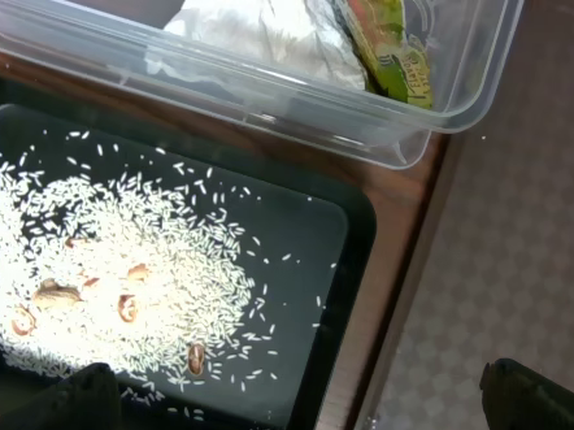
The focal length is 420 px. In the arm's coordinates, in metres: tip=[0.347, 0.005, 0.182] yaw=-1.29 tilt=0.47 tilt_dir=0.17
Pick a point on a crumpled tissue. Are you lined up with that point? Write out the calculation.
Crumpled tissue: at (256, 39)
Where the gripper would land: (279, 288)
Error right in the picture ≈ -0.017 m
Error up in the picture ≈ 0.159 m
Picture right, in the arm's axes = (cos(yaw), sin(yaw)) = (cos(-1.29), sin(-1.29)) = (0.277, -0.961)
Picture up, in the arm's axes = (-sin(yaw), cos(yaw)) = (0.961, 0.277)
Move = error right × picture right + error up × picture up = -0.017 × (0.277, -0.961) + 0.159 × (0.961, 0.277) = (0.148, 0.060) m
Goal = tip + move = (0.347, 0.005) + (0.148, 0.060) = (0.495, 0.065) m
Distance to move = √(0.148² + 0.060²) = 0.160 m
Lined up (within 0.02 m)? 0.160 ≥ 0.02, so no
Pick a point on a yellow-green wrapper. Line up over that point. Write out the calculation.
Yellow-green wrapper: at (392, 46)
Where the gripper would land: (279, 288)
Error right in the picture ≈ 0.059 m
Error up in the picture ≈ 0.139 m
Picture right, in the arm's axes = (cos(yaw), sin(yaw)) = (cos(-1.29), sin(-1.29)) = (0.277, -0.961)
Picture up, in the arm's axes = (-sin(yaw), cos(yaw)) = (0.961, 0.277)
Move = error right × picture right + error up × picture up = 0.059 × (0.277, -0.961) + 0.139 × (0.961, 0.277) = (0.150, -0.018) m
Goal = tip + move = (0.347, 0.005) + (0.150, -0.018) = (0.497, -0.013) m
Distance to move = √(0.150² + (-0.018)²) = 0.151 m
Lined up already (within 0.02 m)? 0.151 ≥ 0.02, so no
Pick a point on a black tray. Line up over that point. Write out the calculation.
Black tray: at (353, 253)
Where the gripper would land: (279, 288)
Error right in the picture ≈ 0.050 m
Error up in the picture ≈ 0.024 m
Picture right, in the arm's axes = (cos(yaw), sin(yaw)) = (cos(-1.29), sin(-1.29)) = (0.277, -0.961)
Picture up, in the arm's axes = (-sin(yaw), cos(yaw)) = (0.961, 0.277)
Move = error right × picture right + error up × picture up = 0.050 × (0.277, -0.961) + 0.024 × (0.961, 0.277) = (0.037, -0.041) m
Goal = tip + move = (0.347, 0.005) + (0.037, -0.041) = (0.384, -0.036) m
Distance to move = √(0.037² + (-0.041)²) = 0.055 m
Lined up already (within 0.02 m)? 0.055 ≥ 0.02, so no
